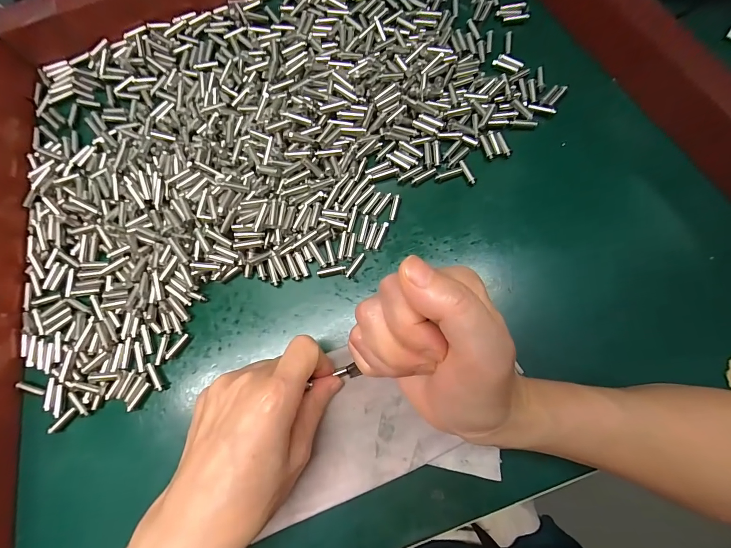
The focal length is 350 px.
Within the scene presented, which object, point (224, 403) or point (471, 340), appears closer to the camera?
point (471, 340)

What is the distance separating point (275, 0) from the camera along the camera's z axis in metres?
0.303

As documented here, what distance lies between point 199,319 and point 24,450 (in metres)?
0.143

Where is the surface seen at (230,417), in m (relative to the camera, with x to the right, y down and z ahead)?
(-0.068, 0.072, 0.174)

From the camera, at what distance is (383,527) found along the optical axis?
21.3cm

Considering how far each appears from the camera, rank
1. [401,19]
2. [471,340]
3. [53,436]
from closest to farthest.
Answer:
[471,340] < [53,436] < [401,19]

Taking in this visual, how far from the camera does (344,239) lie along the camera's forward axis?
253 millimetres

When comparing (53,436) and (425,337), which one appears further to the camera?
(53,436)

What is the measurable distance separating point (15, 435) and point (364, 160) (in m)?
0.306

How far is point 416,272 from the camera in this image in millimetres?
134

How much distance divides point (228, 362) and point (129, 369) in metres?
0.067

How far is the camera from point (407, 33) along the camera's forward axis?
0.281 metres

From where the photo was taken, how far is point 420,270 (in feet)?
0.440

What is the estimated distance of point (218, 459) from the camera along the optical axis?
0.167 meters

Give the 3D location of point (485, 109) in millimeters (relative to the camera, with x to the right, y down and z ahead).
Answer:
(92, -126, 266)

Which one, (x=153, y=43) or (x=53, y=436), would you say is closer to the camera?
(x=53, y=436)

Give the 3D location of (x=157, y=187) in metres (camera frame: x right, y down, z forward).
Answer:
(-0.153, -0.064, 0.255)

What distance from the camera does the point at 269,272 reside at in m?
0.251

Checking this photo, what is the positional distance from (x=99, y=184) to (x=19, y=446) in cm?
19.1

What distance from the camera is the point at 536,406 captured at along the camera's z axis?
159 millimetres

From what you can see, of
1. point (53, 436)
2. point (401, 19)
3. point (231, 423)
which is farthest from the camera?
point (401, 19)

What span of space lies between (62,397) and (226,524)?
165 mm

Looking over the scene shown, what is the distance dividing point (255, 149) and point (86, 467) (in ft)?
0.818
